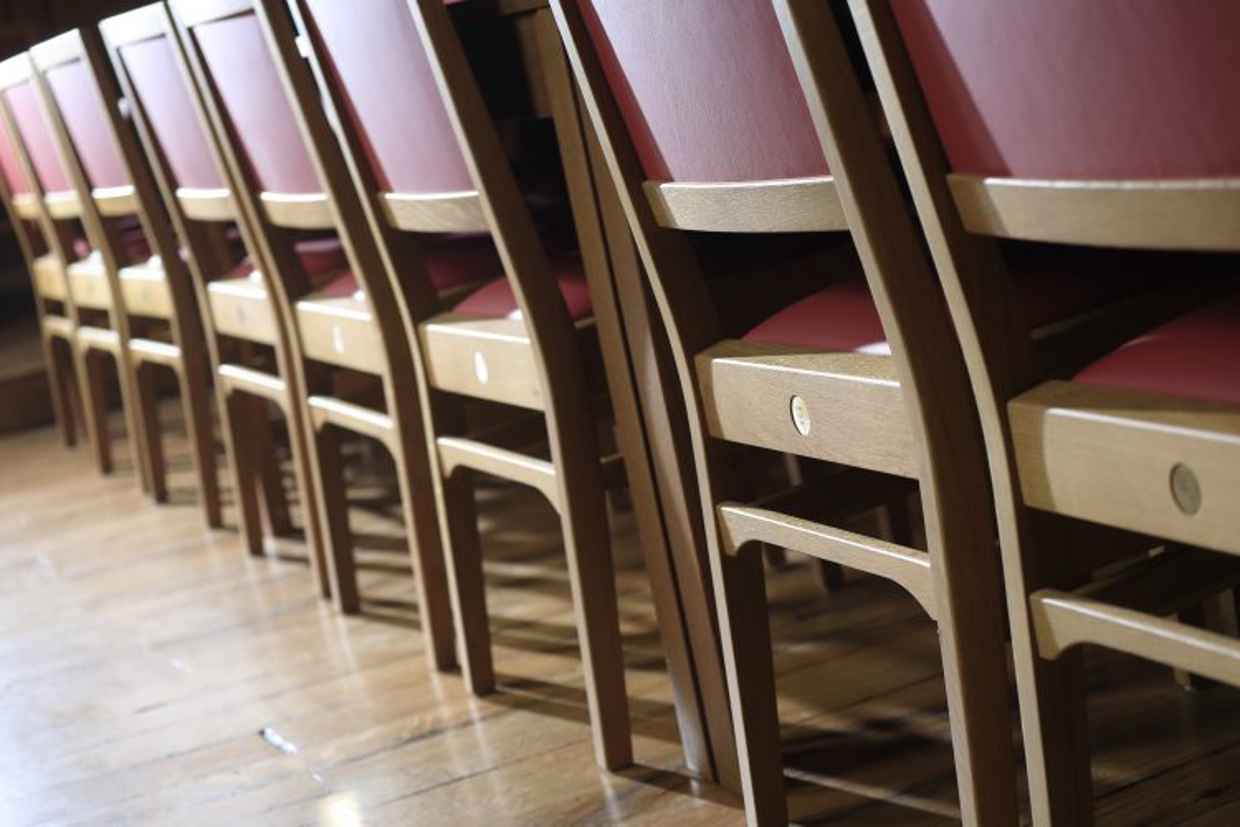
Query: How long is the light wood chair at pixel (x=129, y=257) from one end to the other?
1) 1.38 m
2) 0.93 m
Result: 2
